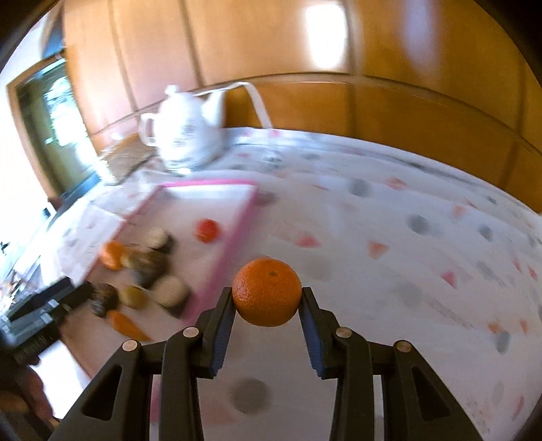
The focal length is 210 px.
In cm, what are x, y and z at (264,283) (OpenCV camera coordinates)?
(-0.1, 2.3, 10.1)

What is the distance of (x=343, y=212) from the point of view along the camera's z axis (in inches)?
9.93

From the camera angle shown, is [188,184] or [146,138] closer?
[188,184]

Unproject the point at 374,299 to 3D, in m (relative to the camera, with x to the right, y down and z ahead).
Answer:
(0.103, 0.060, 0.172)

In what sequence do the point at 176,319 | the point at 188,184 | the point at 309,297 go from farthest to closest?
the point at 188,184, the point at 176,319, the point at 309,297

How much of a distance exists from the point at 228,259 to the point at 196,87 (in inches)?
19.83

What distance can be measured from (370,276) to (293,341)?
0.101 meters

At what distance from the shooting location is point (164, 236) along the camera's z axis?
23.0 cm

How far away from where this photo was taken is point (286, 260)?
216 millimetres

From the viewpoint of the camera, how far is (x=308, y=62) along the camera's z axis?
29.6cm

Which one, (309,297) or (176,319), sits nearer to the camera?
(309,297)

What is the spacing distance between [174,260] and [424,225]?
1.069 feet

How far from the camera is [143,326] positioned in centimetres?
17.4

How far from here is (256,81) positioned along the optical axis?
37.0cm

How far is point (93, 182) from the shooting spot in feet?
2.108

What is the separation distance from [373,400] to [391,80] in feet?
1.440

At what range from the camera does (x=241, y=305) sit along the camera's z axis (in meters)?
0.102

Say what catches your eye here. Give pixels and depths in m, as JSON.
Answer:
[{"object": "mandarin", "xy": [267, 292], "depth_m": 0.099}]
